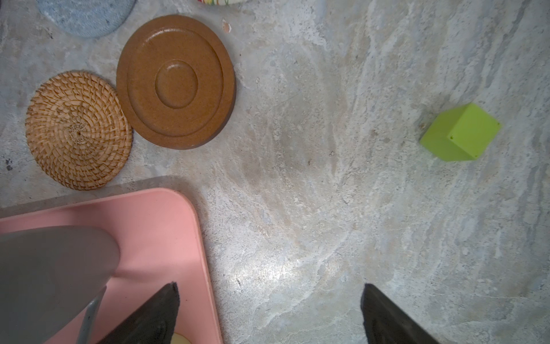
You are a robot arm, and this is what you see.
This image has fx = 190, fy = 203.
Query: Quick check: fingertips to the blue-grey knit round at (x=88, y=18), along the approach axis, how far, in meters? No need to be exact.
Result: 0.16 meters
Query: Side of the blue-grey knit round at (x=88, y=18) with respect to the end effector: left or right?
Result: Left
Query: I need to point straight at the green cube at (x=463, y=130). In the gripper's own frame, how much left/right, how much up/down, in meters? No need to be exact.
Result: Right 0.15 meters, then up 0.05 meters
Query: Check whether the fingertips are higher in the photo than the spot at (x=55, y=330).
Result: Yes
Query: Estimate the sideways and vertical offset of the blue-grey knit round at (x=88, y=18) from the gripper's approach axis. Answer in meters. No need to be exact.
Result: Left 0.17 meters, then up 0.13 meters
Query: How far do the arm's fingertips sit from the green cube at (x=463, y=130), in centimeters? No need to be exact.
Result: 18 centimeters
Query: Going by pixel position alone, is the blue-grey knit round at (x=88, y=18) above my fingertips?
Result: Yes
